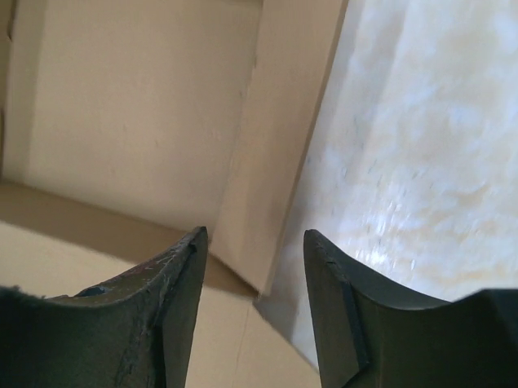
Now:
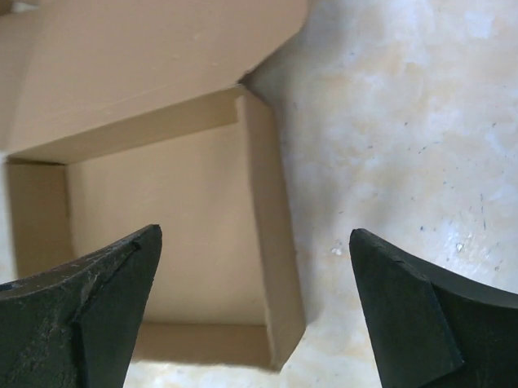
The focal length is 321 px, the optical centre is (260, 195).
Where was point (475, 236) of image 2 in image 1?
[356, 158]
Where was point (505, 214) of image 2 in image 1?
[377, 132]
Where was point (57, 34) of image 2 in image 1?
out of view
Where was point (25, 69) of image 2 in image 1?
out of view
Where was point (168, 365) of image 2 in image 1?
hidden
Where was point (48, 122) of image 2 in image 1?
out of view
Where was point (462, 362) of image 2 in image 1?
on the gripper
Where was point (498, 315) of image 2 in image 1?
on the gripper
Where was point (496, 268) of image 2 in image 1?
[378, 184]
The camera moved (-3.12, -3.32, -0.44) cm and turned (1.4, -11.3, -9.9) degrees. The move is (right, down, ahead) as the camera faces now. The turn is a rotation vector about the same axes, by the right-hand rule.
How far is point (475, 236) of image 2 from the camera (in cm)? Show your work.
Same point in image 1: (356, 158)
Lens distortion: small
With the camera's turn undone = (356, 158) rotated by (-1.4, 11.3, 9.9) degrees = (435, 187)
Parallax in y = 187 − 236 = -49 px
Pixels from centre = 187 − 195 = -8 px
Depth = (focal length × move down − pixels from centre × move ahead) ÷ parallax = (321 × (-3.32) − (-8) × (-0.44)) ÷ (-49) = (-1065.72 − 3.52) ÷ (-49) = -1069.24 ÷ (-49) = 21.8 cm
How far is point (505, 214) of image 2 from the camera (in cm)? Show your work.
Same point in image 1: (377, 132)
Lens distortion: small
With the camera's turn undone = (377, 132) rotated by (-1.4, 11.3, 9.9) degrees = (464, 163)
Parallax in y = 163 − 214 = -51 px
Pixels from centre = 163 − 195 = -32 px
Depth = (focal length × move down − pixels from centre × move ahead) ÷ parallax = (321 × (-3.32) − (-32) × (-0.44)) ÷ (-51) = (-1065.72 − 14.08) ÷ (-51) = -1079.8 ÷ (-51) = 21.2 cm
